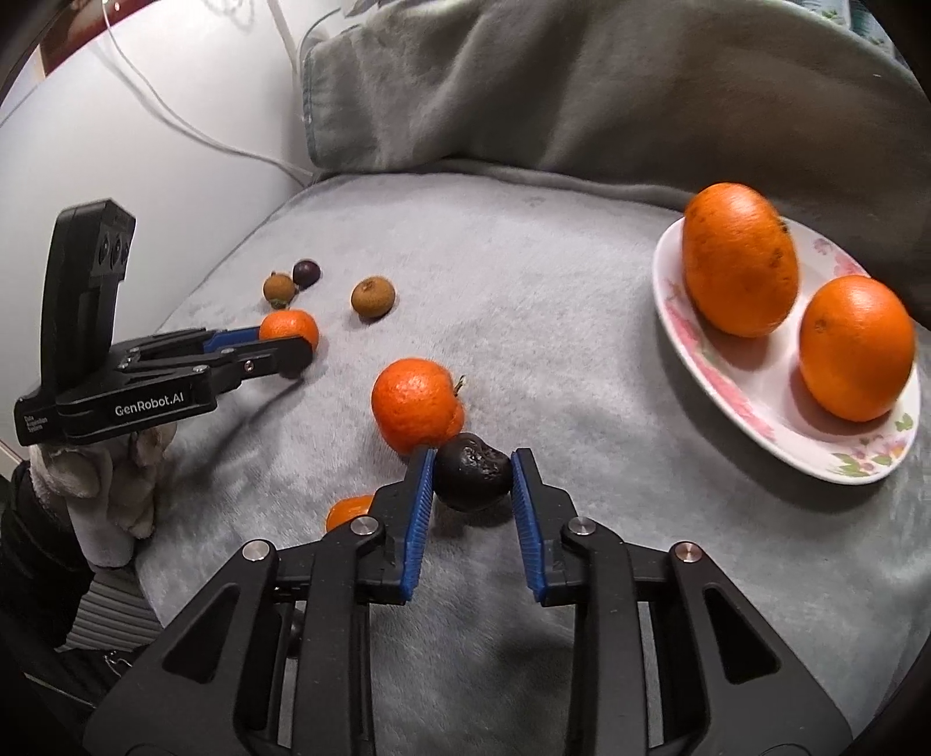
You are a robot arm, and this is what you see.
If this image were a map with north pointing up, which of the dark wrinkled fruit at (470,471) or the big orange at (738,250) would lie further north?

the big orange

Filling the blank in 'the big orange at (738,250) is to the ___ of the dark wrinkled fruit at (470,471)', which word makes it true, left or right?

right

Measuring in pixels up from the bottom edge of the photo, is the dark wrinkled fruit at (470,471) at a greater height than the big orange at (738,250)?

no

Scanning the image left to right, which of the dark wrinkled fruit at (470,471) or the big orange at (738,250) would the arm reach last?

the big orange

